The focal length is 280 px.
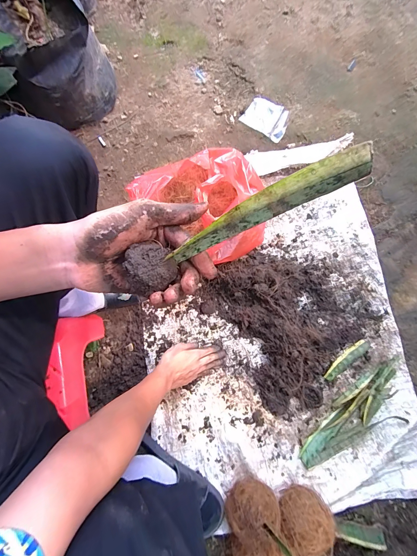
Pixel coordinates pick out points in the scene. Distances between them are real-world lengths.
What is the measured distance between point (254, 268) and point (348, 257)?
0.827ft

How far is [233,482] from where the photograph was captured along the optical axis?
2.068 feet

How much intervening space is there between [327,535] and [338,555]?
12.3 centimetres

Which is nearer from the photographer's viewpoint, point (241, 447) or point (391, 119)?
point (241, 447)

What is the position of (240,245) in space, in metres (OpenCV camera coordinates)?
(0.080, -0.083, 0.687)

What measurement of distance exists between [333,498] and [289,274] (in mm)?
504

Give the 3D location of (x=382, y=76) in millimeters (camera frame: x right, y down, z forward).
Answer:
(555, -643, 838)

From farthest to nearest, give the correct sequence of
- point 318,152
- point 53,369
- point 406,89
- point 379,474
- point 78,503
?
point 406,89, point 318,152, point 379,474, point 53,369, point 78,503

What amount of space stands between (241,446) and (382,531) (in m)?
0.351

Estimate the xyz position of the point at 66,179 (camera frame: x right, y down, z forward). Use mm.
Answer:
(-146, -103, 286)

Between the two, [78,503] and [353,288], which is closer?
[78,503]

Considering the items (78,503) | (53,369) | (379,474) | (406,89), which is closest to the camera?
(78,503)

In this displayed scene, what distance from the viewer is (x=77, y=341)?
1.947 ft

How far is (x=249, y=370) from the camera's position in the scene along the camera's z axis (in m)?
0.678

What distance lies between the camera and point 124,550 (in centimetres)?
26.9

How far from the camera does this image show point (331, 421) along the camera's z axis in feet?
2.118

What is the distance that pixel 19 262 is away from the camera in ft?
0.758

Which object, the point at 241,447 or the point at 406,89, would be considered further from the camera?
the point at 406,89

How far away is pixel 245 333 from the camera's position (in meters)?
0.705

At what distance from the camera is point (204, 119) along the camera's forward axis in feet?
2.705

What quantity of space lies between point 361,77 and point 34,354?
1.127m

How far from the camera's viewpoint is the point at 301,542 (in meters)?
0.537

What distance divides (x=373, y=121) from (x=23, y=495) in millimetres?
1096
